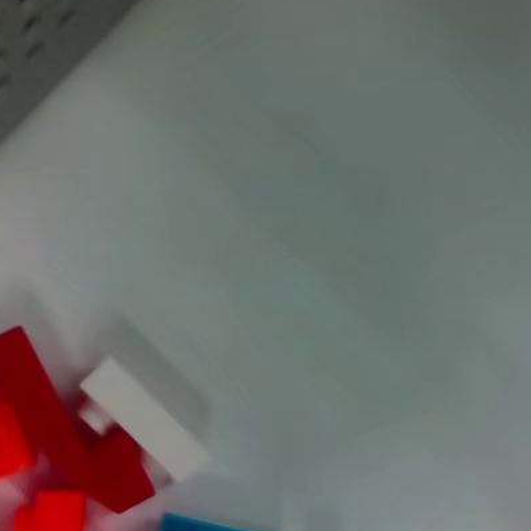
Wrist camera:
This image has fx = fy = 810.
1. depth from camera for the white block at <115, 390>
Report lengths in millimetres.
About 182 mm.
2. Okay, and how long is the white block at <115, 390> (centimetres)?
I'd guess 3.2 cm.
